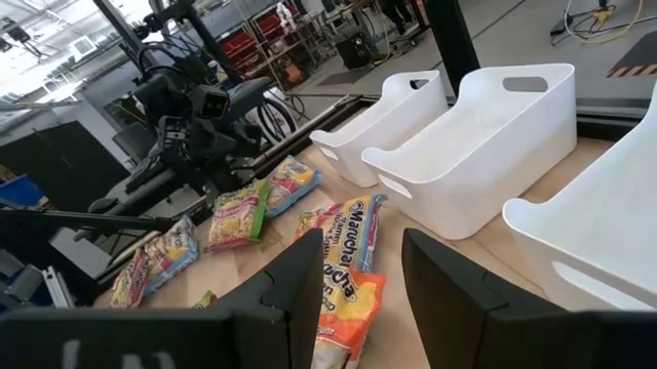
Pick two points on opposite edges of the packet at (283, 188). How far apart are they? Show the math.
Real size ≈ 10.0 cm
Opposite edges: (267, 205), (306, 166)
Size in the image = √((306 − 267)² + (205 − 166)²) = 55 px
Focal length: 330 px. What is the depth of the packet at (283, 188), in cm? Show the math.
Distance = focal length × real size / size in the image = 330 × 10.0 / 55 = 60.0 cm
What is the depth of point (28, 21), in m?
4.061
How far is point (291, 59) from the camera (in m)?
5.666
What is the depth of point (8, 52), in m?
4.042
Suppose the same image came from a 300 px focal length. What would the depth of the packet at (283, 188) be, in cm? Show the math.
Distance = focal length × real size / size in the image = 300 × 10.0 / 55 = 54.5 cm
